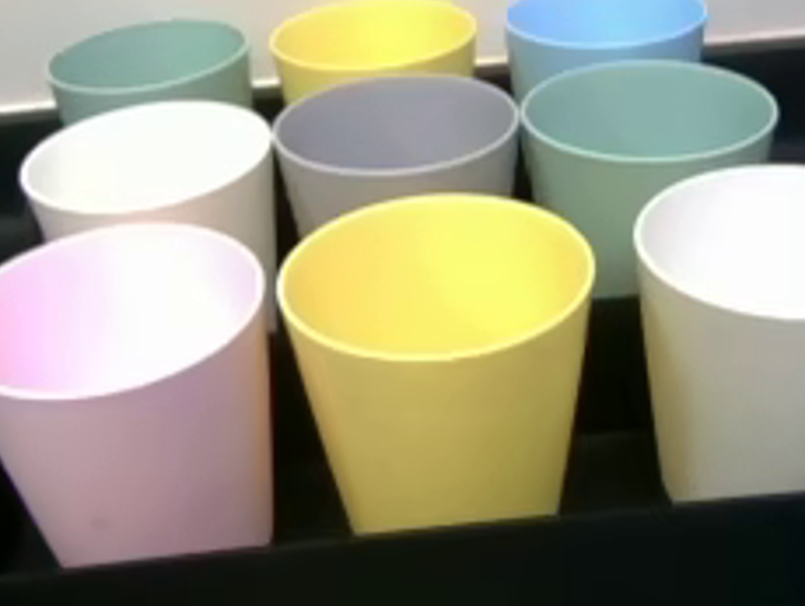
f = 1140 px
The physical width of the yellow cup located at (x=439, y=281) comes out to 63 millimeters.
The green cup located at (x=635, y=124) and the pink cup located at (x=106, y=334) differ in depth, and the closer of them is the pink cup.
The black tray appears at a camera distance of 272 millimeters.
